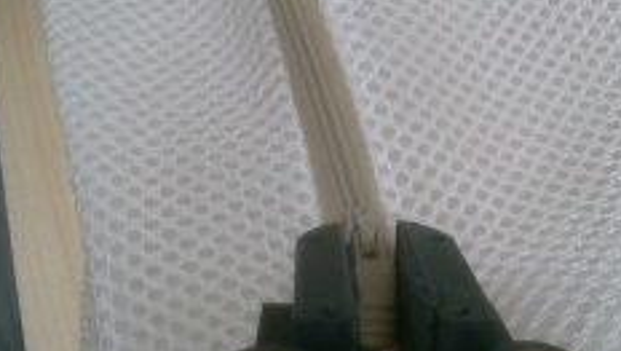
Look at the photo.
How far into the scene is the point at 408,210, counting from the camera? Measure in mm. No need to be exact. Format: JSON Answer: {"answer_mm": 111}
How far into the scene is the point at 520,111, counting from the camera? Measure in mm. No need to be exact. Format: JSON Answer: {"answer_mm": 128}
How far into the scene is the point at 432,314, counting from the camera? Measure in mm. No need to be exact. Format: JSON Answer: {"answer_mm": 73}
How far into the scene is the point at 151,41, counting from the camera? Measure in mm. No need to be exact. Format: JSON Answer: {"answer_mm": 144}
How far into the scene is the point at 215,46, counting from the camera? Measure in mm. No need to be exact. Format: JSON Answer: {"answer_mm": 145}
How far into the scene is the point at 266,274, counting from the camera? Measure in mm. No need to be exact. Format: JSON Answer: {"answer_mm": 105}
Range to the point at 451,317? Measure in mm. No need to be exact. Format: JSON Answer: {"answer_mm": 71}
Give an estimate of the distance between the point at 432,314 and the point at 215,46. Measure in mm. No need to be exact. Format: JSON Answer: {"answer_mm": 95}
